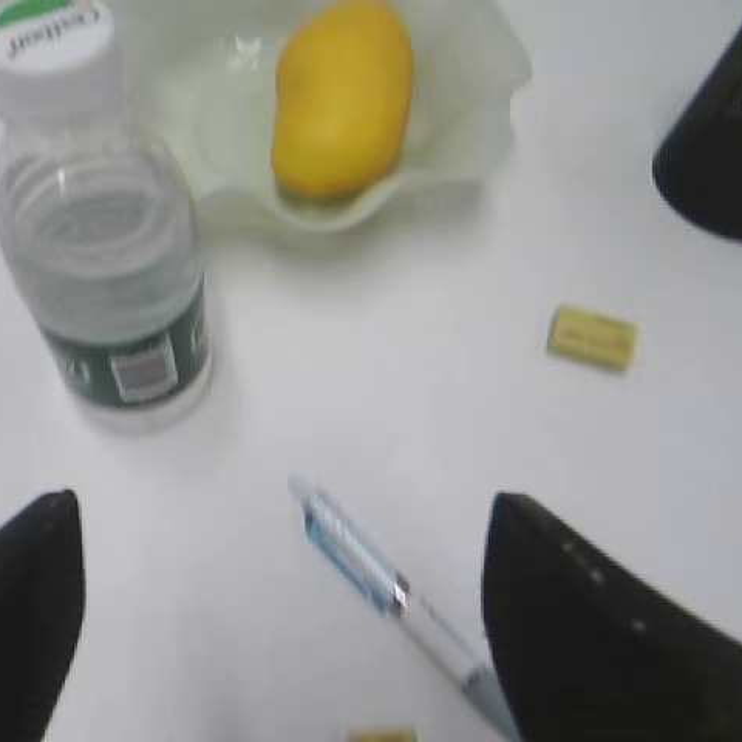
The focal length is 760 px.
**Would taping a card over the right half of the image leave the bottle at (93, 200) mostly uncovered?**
yes

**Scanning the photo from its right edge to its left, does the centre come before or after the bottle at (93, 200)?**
before

